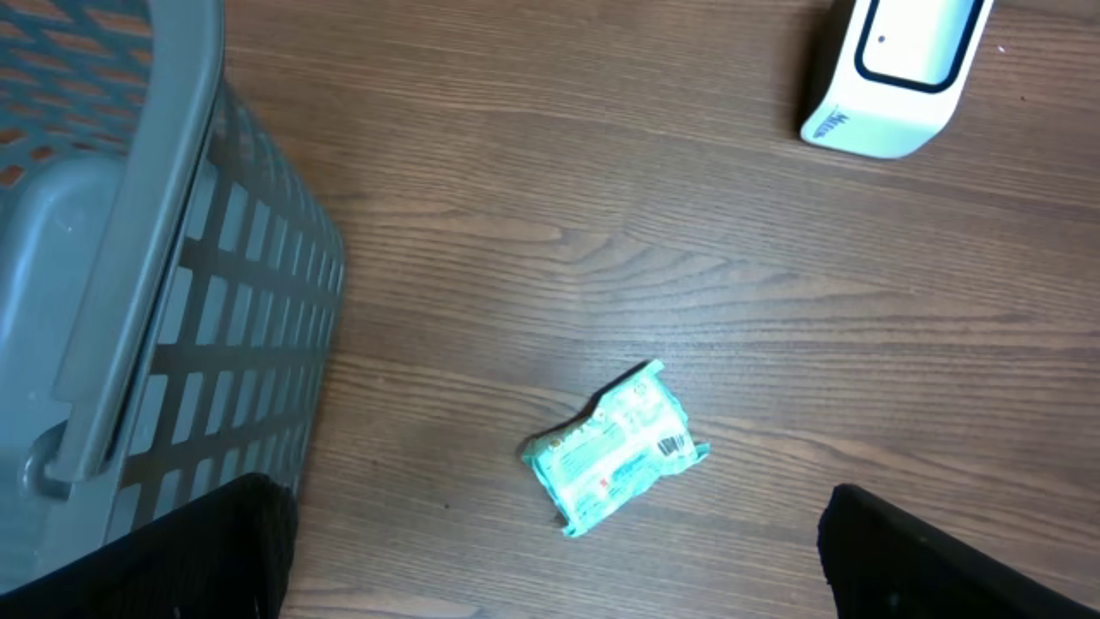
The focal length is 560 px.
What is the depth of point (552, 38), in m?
0.44
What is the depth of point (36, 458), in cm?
37.7
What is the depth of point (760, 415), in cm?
42.0
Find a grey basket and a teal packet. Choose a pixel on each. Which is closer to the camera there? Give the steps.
Grey basket: at (174, 243), depth ≈ 14.8 cm
Teal packet: at (597, 461), depth ≈ 38.3 cm
Depths: 14.8 < 38.3
Closer: grey basket
